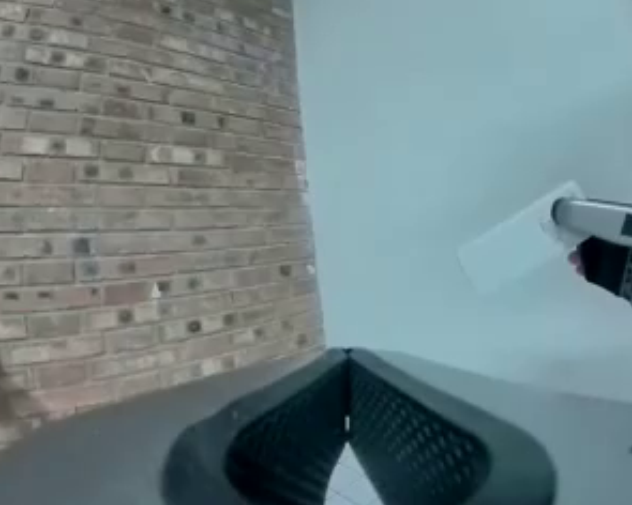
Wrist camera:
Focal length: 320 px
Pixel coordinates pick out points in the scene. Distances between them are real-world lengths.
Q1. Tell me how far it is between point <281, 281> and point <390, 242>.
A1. 374 millimeters.

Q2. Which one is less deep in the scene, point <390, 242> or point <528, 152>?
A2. Point <528, 152>.

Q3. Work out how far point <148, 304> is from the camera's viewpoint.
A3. 791 millimeters.

